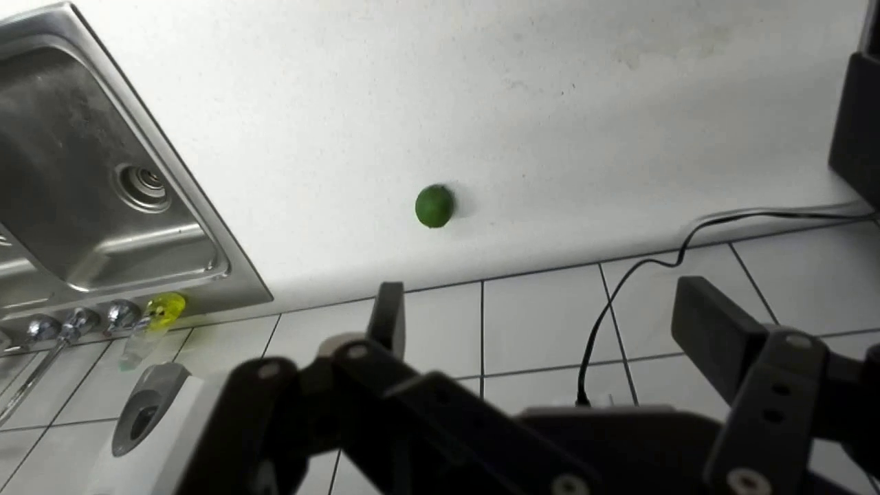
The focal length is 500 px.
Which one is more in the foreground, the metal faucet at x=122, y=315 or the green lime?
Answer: green lime
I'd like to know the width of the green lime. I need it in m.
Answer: 0.059
